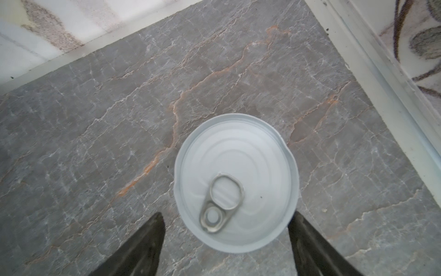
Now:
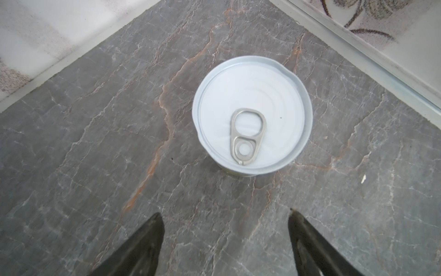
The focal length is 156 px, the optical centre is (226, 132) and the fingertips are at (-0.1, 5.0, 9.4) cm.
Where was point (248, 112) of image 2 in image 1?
[230, 179]
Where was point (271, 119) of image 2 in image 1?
[251, 195]
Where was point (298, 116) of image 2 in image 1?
[279, 201]
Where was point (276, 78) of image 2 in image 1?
[273, 151]
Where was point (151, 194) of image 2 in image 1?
[141, 191]
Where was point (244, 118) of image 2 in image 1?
[224, 183]
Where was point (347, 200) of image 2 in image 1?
out of view
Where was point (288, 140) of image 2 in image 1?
[261, 223]
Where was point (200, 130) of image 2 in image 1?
[179, 177]
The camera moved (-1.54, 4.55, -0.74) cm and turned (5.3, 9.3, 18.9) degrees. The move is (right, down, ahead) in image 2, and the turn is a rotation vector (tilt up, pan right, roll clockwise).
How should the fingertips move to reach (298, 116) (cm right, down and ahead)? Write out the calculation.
Match in image 1: (279, 201)
Lens distortion: small
Without the rotation = (279, 201) rotated by (-5.3, -9.3, -18.9) degrees = (275, 198)
Shift in y = 198 − 116 = 82 px
Pixels from centre = 198 − 132 = 66 px
Depth = (focal length × move down − pixels from centre × move ahead) / shift = (156 × 4.55 − 66 × (-0.74)) / 82 = (709.8 − (-48.84)) / 82 = 758.64 / 82 = 9.3 cm
Right of the camera = (x − centre x) × depth / focal length = (298 − 226) × 9.3 / 156 = 4.3 cm
Down from the camera = (y − centre y) × depth / focal length = (116 − 132) × 9.3 / 156 = -1.0 cm
From the fingertips = (right, down, depth) − fingertips = (4.3, -1.0, 9.3) − (-0.1, 5.0, 9.4) = (4.4, -6.0, -0.1) cm
If I closed now, would that point be between the fingertips? no
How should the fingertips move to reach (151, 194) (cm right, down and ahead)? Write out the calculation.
Match in image 1: (141, 191)
Lens distortion: small
Without the rotation = (141, 191) rotated by (-5.3, -9.3, -18.9) degrees = (131, 248)
Shift in y = 248 − 194 = 54 px
Pixels from centre = 248 − 132 = 116 px
Depth = (focal length × move down − pixels from centre × move ahead) / shift = (156 × 4.55 − 116 × (-0.74)) / 54 = (709.8 − (-85.84)) / 54 = 795.64 / 54 = 14.7 cm
Right of the camera ≈ -7.1 cm
Down from the camera ≈ 5.5 cm
From the fingertips = (right, down, depth) − fingertips = (-7.1, 5.5, 14.7) − (-0.1, 5.0, 9.4) = (-7.0, 0.5, 5.3) cm
If I closed now, would that point be between the fingertips? no
